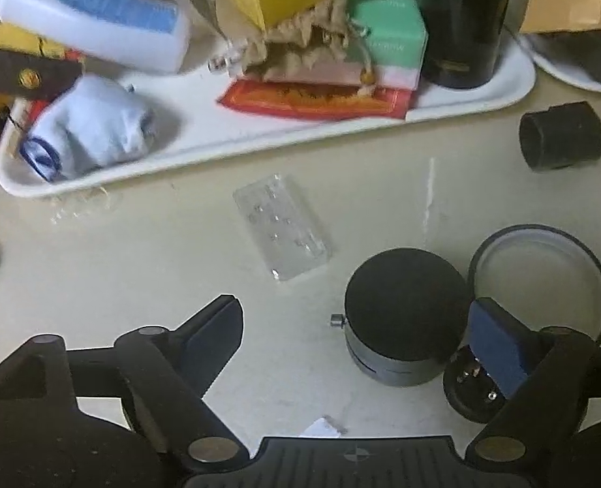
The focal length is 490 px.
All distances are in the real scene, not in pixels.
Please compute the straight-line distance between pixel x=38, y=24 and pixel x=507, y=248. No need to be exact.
~38 cm.
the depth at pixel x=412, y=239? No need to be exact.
~28 cm.
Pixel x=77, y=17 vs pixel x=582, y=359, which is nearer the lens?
Pixel x=582, y=359.
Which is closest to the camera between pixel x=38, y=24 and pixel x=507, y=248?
Pixel x=507, y=248.
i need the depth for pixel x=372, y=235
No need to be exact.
~28 cm.
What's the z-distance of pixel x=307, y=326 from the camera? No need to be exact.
~25 cm.
